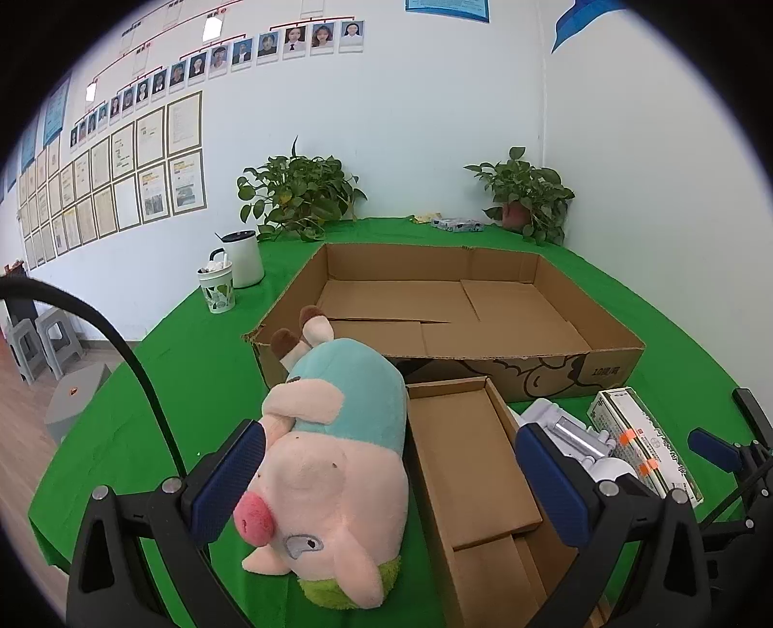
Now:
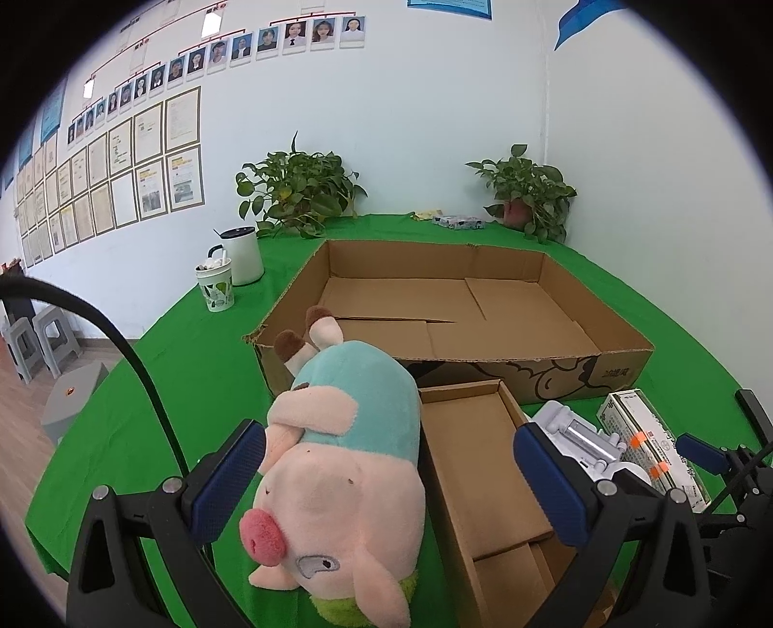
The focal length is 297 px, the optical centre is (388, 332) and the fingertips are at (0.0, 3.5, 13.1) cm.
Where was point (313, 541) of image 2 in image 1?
[299, 520]
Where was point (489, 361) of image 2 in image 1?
[476, 358]
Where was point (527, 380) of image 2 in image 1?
[515, 377]
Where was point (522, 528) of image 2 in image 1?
[506, 519]
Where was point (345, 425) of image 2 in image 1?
[332, 414]
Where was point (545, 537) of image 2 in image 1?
[529, 529]
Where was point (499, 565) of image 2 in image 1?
[481, 556]
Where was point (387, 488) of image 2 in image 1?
[370, 474]
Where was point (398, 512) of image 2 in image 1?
[380, 496]
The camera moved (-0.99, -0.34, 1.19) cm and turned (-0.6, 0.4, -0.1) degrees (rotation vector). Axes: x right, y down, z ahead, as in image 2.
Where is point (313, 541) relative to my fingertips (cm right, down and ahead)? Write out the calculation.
Match in image 1: (299, 520)
Lens distortion: too large to triangulate
Depth ≈ 10.0 cm
Right of the camera ≈ -3.2 cm
Down from the camera ≈ 8.8 cm
Offset = (right, down, depth) − fingertips = (-3.2, 8.8, 10.0) − (0.0, 3.5, 13.1) = (-3.2, 5.3, -3.1) cm
Would closing now pinch that exact spot? no
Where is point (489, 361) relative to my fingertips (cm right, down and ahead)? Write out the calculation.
Match in image 1: (476, 358)
Lens distortion: too large to triangulate
Depth ≈ 23.4 cm
Right of the camera ≈ 8.3 cm
Down from the camera ≈ 2.3 cm
Offset = (right, down, depth) − fingertips = (8.3, 2.3, 23.4) − (0.0, 3.5, 13.1) = (8.3, -1.2, 10.3) cm
Would closing now pinch that exact spot? no
